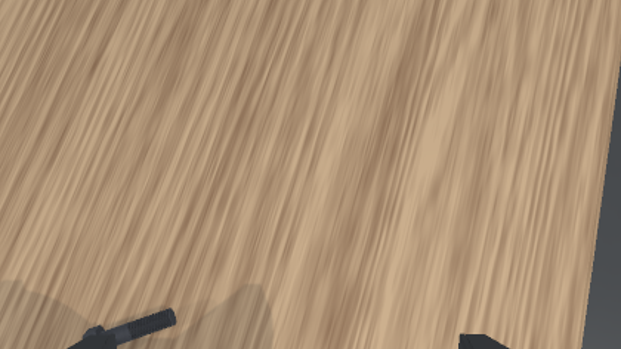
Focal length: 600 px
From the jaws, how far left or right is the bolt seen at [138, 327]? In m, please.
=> 0.062 m to the left
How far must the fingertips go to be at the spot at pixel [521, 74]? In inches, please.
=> 7.4 in
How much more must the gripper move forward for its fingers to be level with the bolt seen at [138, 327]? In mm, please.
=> 91 mm
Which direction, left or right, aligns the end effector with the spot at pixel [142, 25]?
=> left
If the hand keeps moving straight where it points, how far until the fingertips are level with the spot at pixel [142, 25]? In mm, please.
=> 205 mm
